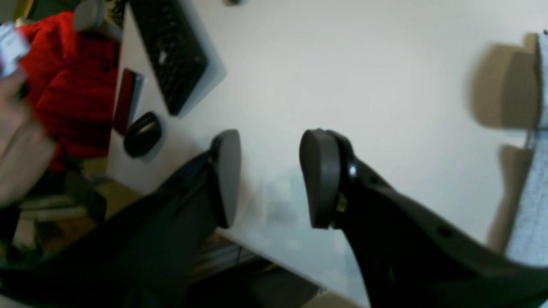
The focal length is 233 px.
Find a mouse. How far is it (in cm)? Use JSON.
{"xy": [141, 133], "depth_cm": 41.9}
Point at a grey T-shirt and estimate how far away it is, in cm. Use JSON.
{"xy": [530, 193], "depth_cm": 16.4}
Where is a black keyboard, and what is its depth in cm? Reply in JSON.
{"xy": [168, 51], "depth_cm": 37.9}
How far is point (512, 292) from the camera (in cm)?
3.9
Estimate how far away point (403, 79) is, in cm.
21.5
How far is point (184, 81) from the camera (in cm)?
35.3
